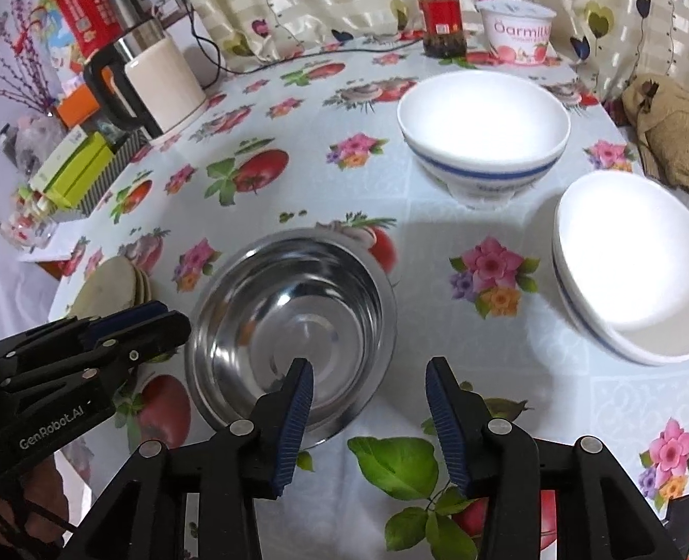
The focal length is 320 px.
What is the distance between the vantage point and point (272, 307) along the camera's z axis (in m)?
0.196

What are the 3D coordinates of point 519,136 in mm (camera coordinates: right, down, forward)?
(121, -102, 182)

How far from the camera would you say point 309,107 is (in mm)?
361

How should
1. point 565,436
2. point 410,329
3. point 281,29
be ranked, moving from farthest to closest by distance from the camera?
point 281,29 → point 410,329 → point 565,436

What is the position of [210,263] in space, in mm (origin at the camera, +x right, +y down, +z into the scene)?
(-117, -14, 261)

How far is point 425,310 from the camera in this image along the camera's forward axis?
0.184 m

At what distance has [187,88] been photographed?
1.476 ft

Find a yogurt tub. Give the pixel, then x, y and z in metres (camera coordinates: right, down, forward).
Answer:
(520, 33), at (0.220, -0.323, 0.270)

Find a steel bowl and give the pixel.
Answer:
(293, 328)

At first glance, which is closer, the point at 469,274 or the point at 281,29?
the point at 469,274

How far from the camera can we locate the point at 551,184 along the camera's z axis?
202mm

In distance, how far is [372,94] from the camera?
0.340 meters

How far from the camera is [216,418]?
142 mm

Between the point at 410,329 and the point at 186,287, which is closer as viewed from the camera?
the point at 410,329

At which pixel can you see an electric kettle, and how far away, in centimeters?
(151,77), 38.7 centimeters

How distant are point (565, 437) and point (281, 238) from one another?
0.196 m

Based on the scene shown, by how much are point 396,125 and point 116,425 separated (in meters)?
0.391

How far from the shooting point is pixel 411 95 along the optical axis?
0.187 meters

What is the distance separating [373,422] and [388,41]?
588 mm

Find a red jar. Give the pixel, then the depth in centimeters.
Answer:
[442, 15], 30.0 centimeters

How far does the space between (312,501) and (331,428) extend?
6.7 cm
